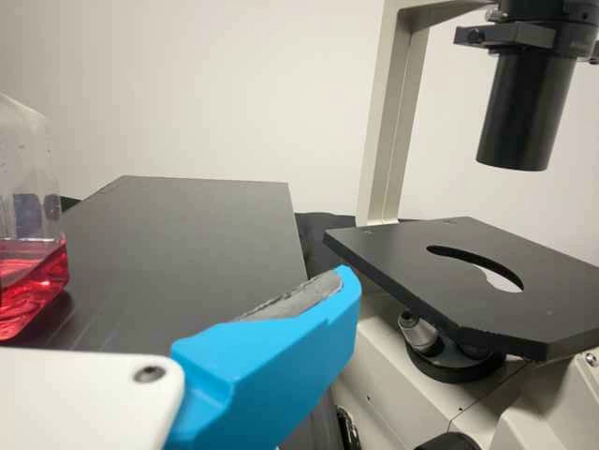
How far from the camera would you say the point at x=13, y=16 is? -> Relative to the camera, the point at x=13, y=16 sits at a depth of 87.5 cm.
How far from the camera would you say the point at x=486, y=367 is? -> Relative to the camera, the point at x=486, y=367 sits at a depth of 30.3 cm.
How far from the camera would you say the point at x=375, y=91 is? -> Relative to the camera, the point at x=375, y=91 sits at a depth of 38.6 cm.
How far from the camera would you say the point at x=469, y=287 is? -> Relative to the camera, the point at x=469, y=287 sits at a depth of 27.6 cm.
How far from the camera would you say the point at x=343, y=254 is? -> Relative to the camera, the point at x=343, y=254 sits at a depth of 33.2 cm.
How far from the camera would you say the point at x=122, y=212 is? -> Relative to the camera, the point at x=122, y=212 sits at a depth of 44.9 cm.
